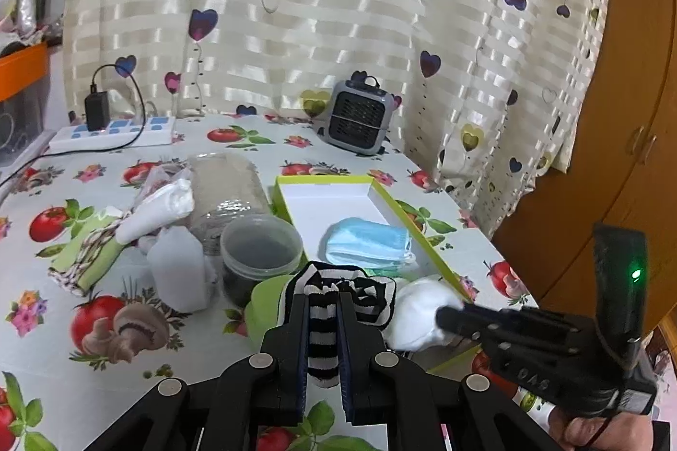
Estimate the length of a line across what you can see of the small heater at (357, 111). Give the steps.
Real span ≈ 12.4 cm
Edge pixels: (328, 101), (390, 123)
Apparent span = √((390 - 328)² + (123 - 101)²) = 66 px
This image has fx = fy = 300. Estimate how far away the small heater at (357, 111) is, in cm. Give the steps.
Distance = focal length × real span / apparent span = 300 × 12.4 / 66 = 56.4 cm
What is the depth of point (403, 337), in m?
0.20
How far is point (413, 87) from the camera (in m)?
0.65
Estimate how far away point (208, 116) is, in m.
0.58
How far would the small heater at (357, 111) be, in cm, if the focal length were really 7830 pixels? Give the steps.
Distance = focal length × real span / apparent span = 7830 × 12.4 / 66 = 1471.1 cm
